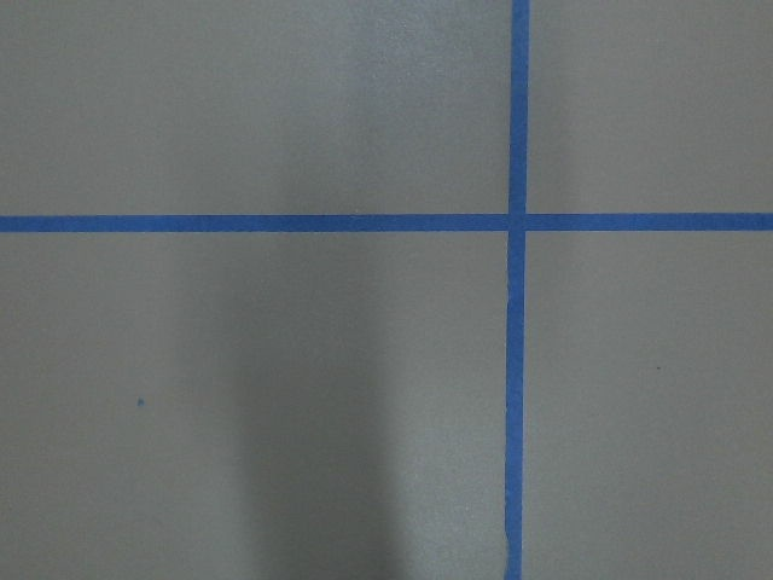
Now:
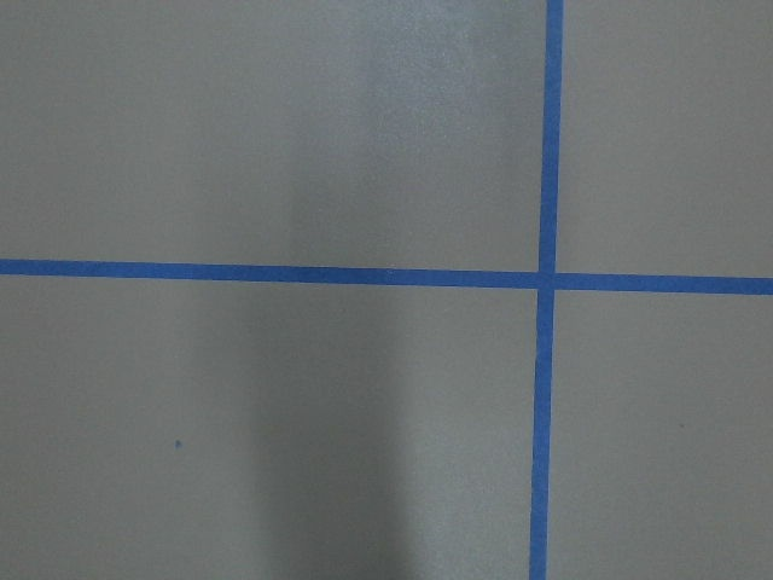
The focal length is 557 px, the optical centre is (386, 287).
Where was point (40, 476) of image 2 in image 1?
[4, 437]
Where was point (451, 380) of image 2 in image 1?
[420, 327]
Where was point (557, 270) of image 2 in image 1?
[528, 211]
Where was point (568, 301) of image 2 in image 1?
[539, 243]
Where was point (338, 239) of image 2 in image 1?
[301, 185]
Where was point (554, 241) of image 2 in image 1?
[525, 180]
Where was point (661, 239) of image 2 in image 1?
[635, 176]
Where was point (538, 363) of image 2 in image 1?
[509, 307]
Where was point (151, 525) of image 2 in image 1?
[118, 483]
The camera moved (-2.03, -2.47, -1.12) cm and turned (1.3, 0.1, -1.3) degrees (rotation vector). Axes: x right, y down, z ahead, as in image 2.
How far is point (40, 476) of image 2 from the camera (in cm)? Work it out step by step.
Match in image 1: (4, 437)
Lens distortion: small
Without the rotation = (4, 437) rotated by (-1.3, -0.1, 1.3) degrees = (-3, 442)
Shift in x = -3 - 40 = -43 px
Pixels from centre = -3 - 386 = -389 px
Depth = (focal length × move right - pixels from centre × move ahead) / shift = (557 × (-2.03) - (-389) × (-1.12)) / (-43) = (-1130.71 - 435.68) / (-43) = -1566.39 / (-43) = 36.4 cm
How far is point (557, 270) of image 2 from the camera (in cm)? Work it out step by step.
Match in image 1: (528, 211)
Lens distortion: small
Without the rotation = (528, 211) rotated by (-1.3, -0.1, 1.3) degrees = (528, 227)
Shift in y = 227 - 270 = -43 px
Pixels from centre = 227 - 287 = -60 px
Depth = (focal length × move down - pixels from centre × move ahead) / shift = (557 × (-2.47) - (-60) × (-1.12)) / (-43) = (-1375.79 - 67.2) / (-43) = -1442.99 / (-43) = 33.6 cm
